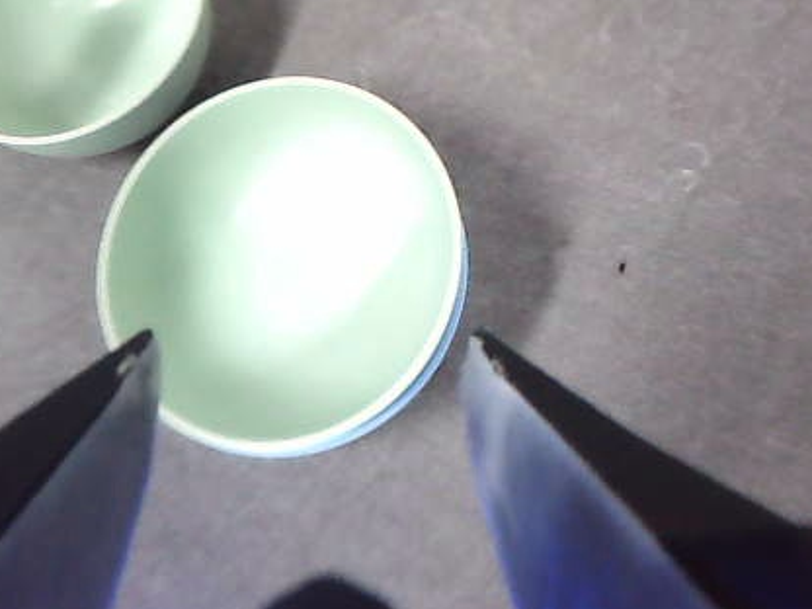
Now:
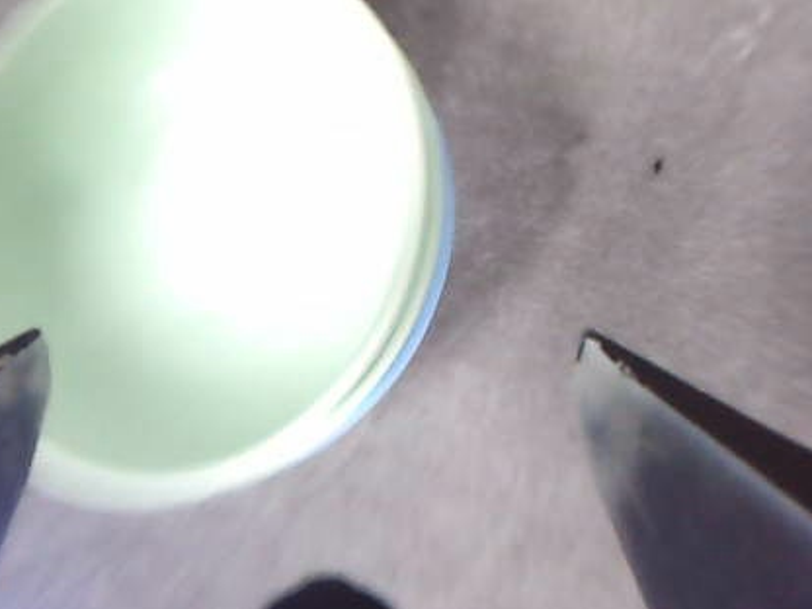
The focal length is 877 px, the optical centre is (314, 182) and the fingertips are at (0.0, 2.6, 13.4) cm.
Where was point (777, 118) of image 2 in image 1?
[713, 236]
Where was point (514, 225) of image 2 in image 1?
[510, 305]
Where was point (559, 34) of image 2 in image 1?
[549, 163]
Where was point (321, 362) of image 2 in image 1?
[358, 388]
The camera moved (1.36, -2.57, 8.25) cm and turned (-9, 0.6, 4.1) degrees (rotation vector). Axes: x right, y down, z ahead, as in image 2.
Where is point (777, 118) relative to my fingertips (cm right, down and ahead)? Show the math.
Match in image 1: (713, 236)
Lens distortion: small
Without the rotation = (713, 236) rotated by (9, -0.6, -4.1) degrees = (702, 70)
Parallax in x = 702 - 777 = -75 px
Pixels from centre = 702 - 314 = 388 px
Depth = (focal length * move right - pixels from centre * move ahead) / parallax = (877 * 1.36 - 388 * 8.25) / (-75) = (1192.72 - 3201) / (-75) = -2008.28 / (-75) = 26.8 cm
Right of the camera: about 14.0 cm
Down from the camera: about -2.0 cm
From the fingertips = (right, down, depth) - fingertips = (14.0, -2.0, 26.8) - (0.0, 2.6, 13.4) = (14.0, -4.6, 13.4) cm
Between the fingers? no
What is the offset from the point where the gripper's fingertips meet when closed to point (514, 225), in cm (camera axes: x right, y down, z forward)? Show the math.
Match in image 1: (510, 305)
Lens distortion: small
Without the rotation = (510, 305) rotated by (9, -0.6, -4.1) degrees = (502, 153)
Parallax in y = 153 - 225 = -72 px
Pixels from centre = 153 - 182 = -29 px
Depth = (focal length * move down - pixels from centre * move ahead) / parallax = (877 * (-2.57) - (-29) * 8.25) / (-72) = (-2253.89 - (-239.25)) / (-72) = -2014.64 / (-72) = 28.0 cm
Right of the camera = (x - centre x) * depth / focal length = (514 - 314) * 28.0 / 877 = 6.4 cm
Down from the camera = (y - centre y) * depth / focal length = (225 - 182) * 28.0 / 877 = 1.4 cm
From the fingertips = (right, down, depth) - fingertips = (6.4, 1.4, 28.0) - (0.0, 2.6, 13.4) = (6.4, -1.2, 14.6) cm
Between the fingers? no
